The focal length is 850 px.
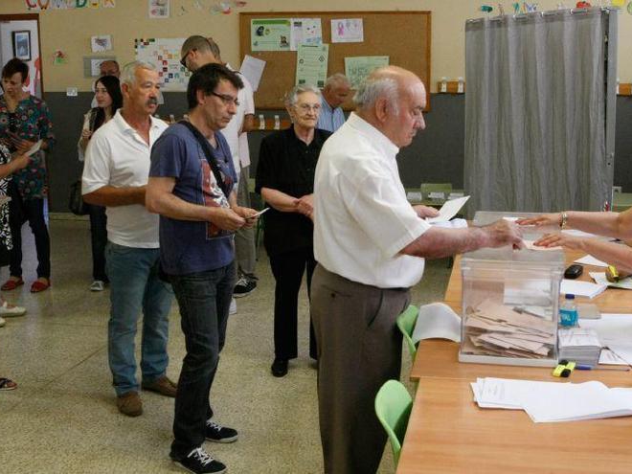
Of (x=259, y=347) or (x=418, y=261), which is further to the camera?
(x=259, y=347)

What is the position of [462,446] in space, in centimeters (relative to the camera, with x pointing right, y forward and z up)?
(35, 203, -50)

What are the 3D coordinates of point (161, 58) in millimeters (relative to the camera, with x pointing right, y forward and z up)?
(-1590, 8705, 1831)

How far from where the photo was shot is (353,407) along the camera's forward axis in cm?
281

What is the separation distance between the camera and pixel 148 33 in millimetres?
8721

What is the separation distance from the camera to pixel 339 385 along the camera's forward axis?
111 inches

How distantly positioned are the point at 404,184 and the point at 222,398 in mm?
4480

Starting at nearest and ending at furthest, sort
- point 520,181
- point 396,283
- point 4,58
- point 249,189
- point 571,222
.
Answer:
1. point 396,283
2. point 571,222
3. point 520,181
4. point 249,189
5. point 4,58

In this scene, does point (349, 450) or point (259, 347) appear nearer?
point (349, 450)

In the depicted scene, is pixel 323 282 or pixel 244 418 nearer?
pixel 323 282

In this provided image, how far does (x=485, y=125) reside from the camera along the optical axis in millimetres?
5404

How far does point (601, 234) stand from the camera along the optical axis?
138 inches

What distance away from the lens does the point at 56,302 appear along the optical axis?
20.2 feet

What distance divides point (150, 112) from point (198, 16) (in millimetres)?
4983

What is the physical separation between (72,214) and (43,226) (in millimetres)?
2988

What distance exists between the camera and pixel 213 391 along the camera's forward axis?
4378 millimetres

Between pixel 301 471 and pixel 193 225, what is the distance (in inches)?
43.7

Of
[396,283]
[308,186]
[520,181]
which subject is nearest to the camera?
[396,283]

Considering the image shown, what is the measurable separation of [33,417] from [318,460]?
143 centimetres

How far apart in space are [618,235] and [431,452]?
1.85 meters

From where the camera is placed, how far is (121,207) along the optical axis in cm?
383

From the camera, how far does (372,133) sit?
2.68m

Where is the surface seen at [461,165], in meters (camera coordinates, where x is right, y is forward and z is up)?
(1.41, 8.23, 0.70)
